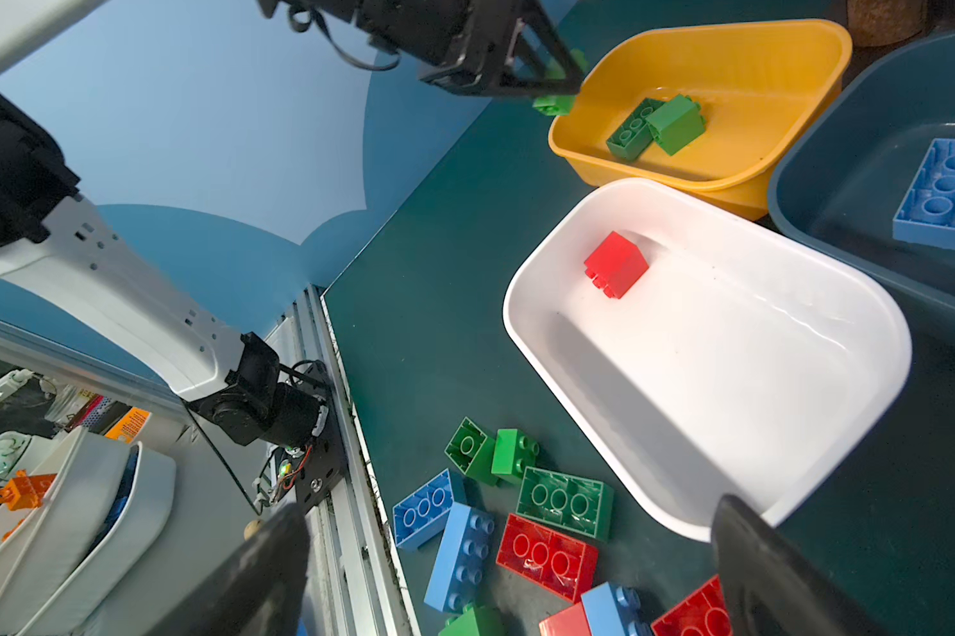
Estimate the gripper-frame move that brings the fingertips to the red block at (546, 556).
3.3 centimetres to the right, then 20.7 centimetres down, then 12.1 centimetres forward
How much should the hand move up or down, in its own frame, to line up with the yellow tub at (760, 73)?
6.4 centimetres up
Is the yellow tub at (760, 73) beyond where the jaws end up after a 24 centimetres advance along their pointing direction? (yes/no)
yes
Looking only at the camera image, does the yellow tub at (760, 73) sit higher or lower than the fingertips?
higher
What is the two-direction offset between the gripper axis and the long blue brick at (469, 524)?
2.1 centimetres to the left, then 21.2 centimetres down
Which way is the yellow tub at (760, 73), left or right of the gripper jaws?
right
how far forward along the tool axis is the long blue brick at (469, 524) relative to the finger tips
14.7 centimetres
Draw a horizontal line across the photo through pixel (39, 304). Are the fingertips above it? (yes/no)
no
